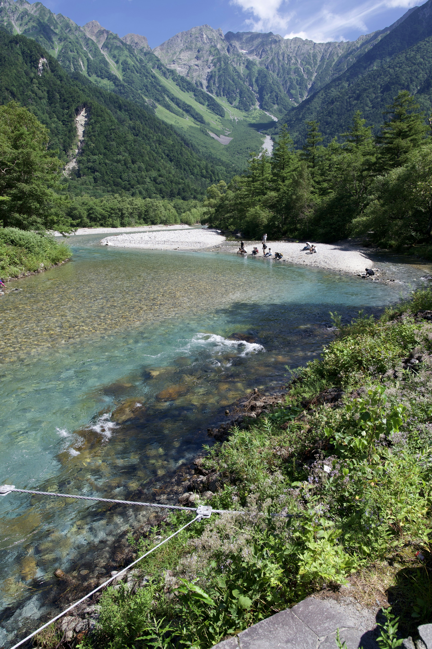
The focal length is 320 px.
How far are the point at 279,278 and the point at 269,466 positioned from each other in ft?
67.2

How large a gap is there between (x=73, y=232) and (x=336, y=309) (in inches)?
1227

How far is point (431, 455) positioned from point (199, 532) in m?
2.61

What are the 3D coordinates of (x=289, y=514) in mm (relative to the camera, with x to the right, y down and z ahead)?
(677, 1765, 2943)

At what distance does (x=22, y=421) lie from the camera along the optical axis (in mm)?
6898

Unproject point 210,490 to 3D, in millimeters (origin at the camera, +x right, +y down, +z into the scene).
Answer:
(-81, 2372, 4543)

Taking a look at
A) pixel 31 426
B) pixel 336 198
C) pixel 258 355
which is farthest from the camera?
pixel 336 198

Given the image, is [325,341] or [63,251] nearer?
[325,341]

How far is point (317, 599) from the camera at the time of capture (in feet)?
7.03

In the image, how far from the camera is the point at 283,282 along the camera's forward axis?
22094 mm

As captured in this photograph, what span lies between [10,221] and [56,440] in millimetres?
27652

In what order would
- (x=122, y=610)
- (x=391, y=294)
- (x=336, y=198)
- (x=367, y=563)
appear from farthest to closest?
(x=336, y=198) → (x=391, y=294) → (x=122, y=610) → (x=367, y=563)

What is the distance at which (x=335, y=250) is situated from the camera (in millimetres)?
33875

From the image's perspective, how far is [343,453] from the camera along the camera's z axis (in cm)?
367

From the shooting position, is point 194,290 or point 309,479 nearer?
point 309,479

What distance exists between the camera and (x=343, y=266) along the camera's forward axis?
26906 mm

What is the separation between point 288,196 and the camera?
47.7 m

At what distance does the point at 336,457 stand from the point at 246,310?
11682mm

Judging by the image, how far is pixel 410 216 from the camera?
2853 cm

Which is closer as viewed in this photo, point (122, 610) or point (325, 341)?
point (122, 610)

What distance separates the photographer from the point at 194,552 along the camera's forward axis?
3119 millimetres

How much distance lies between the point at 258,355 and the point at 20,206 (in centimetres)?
2783

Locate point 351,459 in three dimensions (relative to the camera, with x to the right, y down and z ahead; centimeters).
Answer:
(151, 150, 353)
